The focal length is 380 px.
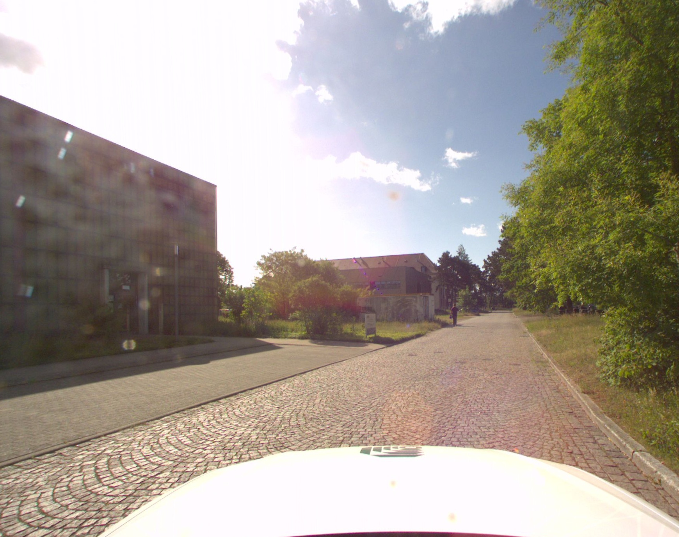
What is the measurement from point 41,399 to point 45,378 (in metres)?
2.39

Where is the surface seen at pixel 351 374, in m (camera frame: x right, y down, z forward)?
(0.31, 2.38, 8.40)

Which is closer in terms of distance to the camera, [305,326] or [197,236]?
[305,326]

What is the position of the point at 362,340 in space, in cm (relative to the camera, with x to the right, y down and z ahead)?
(112, 326, 1696)

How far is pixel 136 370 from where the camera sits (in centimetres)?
971

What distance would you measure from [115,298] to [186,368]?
557 inches

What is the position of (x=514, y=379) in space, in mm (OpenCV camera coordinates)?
(3596, 2236, 7190)

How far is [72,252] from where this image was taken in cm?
1988

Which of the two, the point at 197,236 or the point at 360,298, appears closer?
the point at 197,236

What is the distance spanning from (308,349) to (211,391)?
698cm

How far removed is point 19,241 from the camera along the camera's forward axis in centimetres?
1806

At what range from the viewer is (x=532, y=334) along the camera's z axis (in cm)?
1741

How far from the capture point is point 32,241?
1854 centimetres

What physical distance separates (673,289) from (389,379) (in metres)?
5.35

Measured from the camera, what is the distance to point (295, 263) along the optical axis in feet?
117

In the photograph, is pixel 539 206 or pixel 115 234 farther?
pixel 115 234

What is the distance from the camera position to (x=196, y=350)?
13.4 metres

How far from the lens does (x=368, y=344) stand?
15.6 m

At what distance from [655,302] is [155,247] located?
24306 millimetres

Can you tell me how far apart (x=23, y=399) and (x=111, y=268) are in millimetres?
16302

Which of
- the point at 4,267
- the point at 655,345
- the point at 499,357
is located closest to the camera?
the point at 655,345

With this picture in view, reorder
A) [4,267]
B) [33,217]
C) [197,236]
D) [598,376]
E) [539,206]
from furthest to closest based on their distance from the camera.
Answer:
[197,236]
[33,217]
[4,267]
[539,206]
[598,376]

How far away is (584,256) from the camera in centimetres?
630
